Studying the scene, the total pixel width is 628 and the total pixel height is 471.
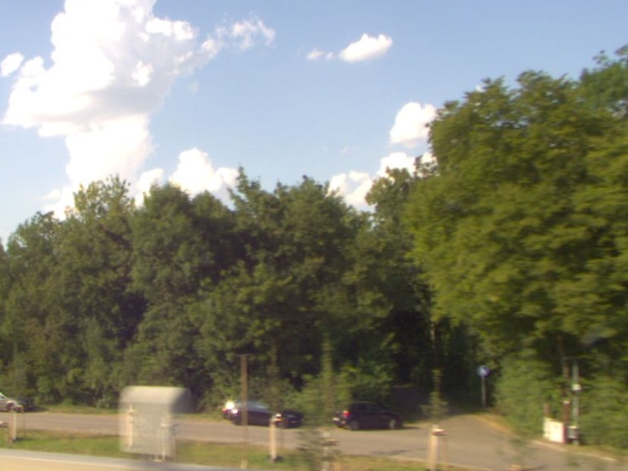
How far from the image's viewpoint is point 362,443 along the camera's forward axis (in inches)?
1648

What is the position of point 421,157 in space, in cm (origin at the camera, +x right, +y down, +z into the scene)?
(896, -638, 7802)

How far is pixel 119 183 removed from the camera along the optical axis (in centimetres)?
7380

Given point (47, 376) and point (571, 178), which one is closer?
point (571, 178)

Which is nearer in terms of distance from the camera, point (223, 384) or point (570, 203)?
point (570, 203)

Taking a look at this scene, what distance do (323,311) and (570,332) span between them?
15267 mm

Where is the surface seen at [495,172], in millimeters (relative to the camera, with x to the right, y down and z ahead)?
(8501, -2809, 44350)

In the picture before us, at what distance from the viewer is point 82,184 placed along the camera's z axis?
74454 millimetres

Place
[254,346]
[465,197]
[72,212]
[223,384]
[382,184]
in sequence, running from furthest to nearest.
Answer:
[382,184], [72,212], [223,384], [254,346], [465,197]

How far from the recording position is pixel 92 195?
7534 centimetres

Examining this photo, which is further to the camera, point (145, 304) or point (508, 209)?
point (145, 304)

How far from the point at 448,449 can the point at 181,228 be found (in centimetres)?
2001

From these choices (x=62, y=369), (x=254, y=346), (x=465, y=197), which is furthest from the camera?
(x=62, y=369)

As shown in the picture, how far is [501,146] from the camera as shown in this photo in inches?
1690

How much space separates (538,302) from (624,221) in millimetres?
4783

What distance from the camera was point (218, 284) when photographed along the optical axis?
52.7m

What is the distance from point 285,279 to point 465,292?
50.3 ft

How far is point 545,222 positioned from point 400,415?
18.3 meters

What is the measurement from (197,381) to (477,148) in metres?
21.3

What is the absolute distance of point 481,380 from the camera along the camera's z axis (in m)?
56.8

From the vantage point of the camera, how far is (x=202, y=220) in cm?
5282

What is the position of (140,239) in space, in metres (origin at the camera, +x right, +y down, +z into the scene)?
(-10.83, 0.13, 51.83)

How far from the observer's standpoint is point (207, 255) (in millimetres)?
50398
